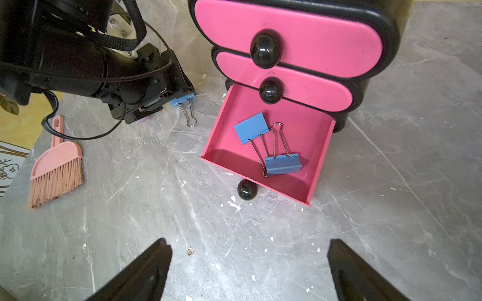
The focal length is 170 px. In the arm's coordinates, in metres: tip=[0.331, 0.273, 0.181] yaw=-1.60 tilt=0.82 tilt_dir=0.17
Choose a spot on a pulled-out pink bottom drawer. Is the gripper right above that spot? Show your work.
Pulled-out pink bottom drawer: pixel (308, 126)
Where the gripper would land: (269, 226)
Offset right in the picture ≈ 0.069 m
Offset up in the picture ≈ 0.143 m
Picture right, in the arm's axes = (cos(yaw), sin(yaw)) = (cos(-1.60), sin(-1.60)) = (-0.029, -1.000)
Picture up, in the arm's axes = (-sin(yaw), cos(yaw)) = (1.000, -0.029)
Move = offset right × picture right + offset up × picture up = 0.069 × (-0.029, -1.000) + 0.143 × (1.000, -0.029) = (0.141, -0.073) m
Goal = tip + move = (0.331, 0.273) + (0.141, -0.073) = (0.472, 0.200) m
Distance to move = √(0.141² + (-0.073)²) = 0.159 m
Lined up (within 0.02 m)? 0.159 ≥ 0.02, so no
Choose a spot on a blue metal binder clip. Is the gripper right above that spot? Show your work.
Blue metal binder clip: pixel (282, 164)
Where the gripper would land: (269, 226)
Offset right in the picture ≈ 0.024 m
Offset up in the picture ≈ 0.083 m
Picture right, in the arm's axes = (cos(yaw), sin(yaw)) = (cos(-1.60), sin(-1.60)) = (-0.029, -1.000)
Picture up, in the arm's axes = (-sin(yaw), cos(yaw)) = (1.000, -0.029)
Move = offset right × picture right + offset up × picture up = 0.024 × (-0.029, -1.000) + 0.083 × (1.000, -0.029) = (0.082, -0.026) m
Goal = tip + move = (0.331, 0.273) + (0.082, -0.026) = (0.413, 0.247) m
Distance to move = √(0.082² + (-0.026)²) = 0.086 m
Lined up (within 0.02 m)? 0.086 ≥ 0.02, so no
